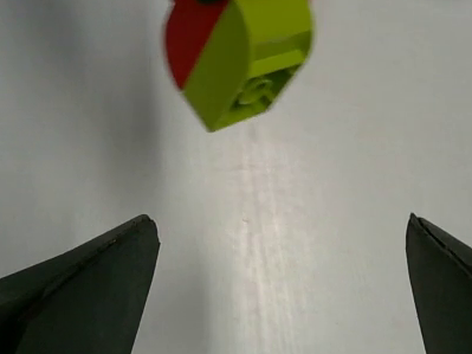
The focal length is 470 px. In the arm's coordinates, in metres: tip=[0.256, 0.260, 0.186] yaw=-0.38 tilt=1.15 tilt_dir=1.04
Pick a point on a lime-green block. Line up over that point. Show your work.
Lime-green block: at (257, 45)
Going straight down, the gripper lands at: (210, 259)
Offset right in the picture ≈ -0.014 m (as if seen from straight overhead; perspective puts the point's pixel right of the landing spot)
Offset up in the picture ≈ 0.051 m
Picture right, in the arm's axes = (cos(yaw), sin(yaw)) = (cos(-0.38), sin(-0.38)) = (0.929, -0.371)
Picture up, in the arm's axes = (-sin(yaw), cos(yaw)) = (0.371, 0.929)
Move = offset right · picture right + offset up · picture up = -0.014 · (0.929, -0.371) + 0.051 · (0.371, 0.929) = (0.006, 0.053) m
New position = tip + move = (0.256, 0.260) + (0.006, 0.053) = (0.262, 0.313) m
Distance to move = √(0.006² + 0.053²) = 0.053 m
Lined up before moving (within 0.02 m)? 0.053 ≥ 0.02, so no
